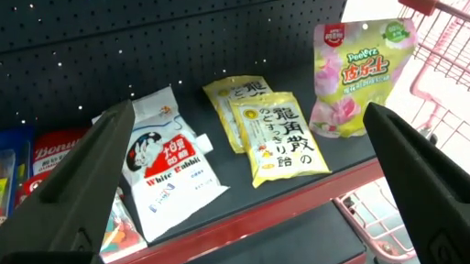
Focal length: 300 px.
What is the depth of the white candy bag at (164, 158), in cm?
45.8
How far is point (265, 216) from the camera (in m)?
0.478
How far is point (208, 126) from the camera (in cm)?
56.6
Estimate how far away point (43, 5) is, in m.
0.428
